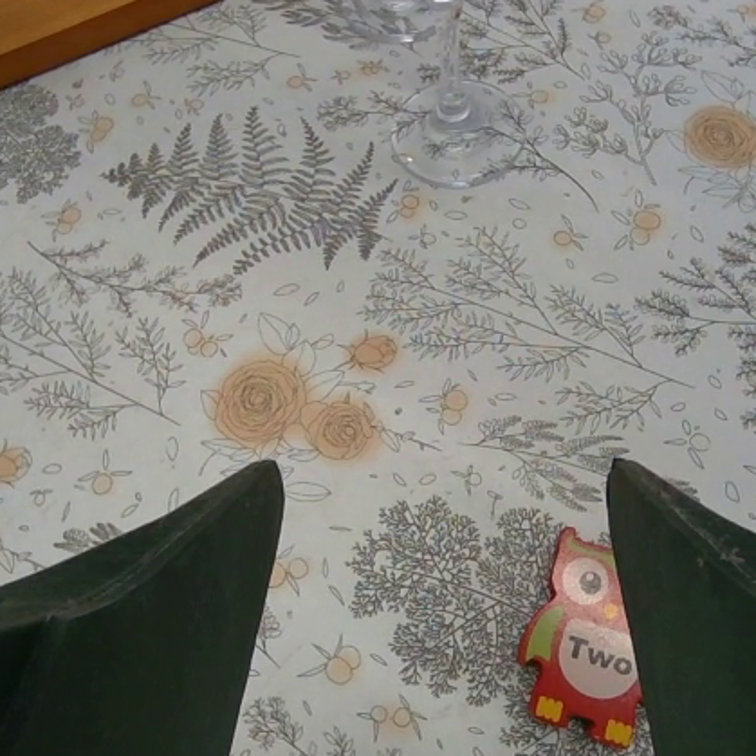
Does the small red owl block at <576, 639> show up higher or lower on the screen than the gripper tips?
In the picture, the small red owl block at <576, 639> appears lower than the gripper tips.
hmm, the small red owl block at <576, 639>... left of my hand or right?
Right!
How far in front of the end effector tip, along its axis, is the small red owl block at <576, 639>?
1.4 centimetres more.
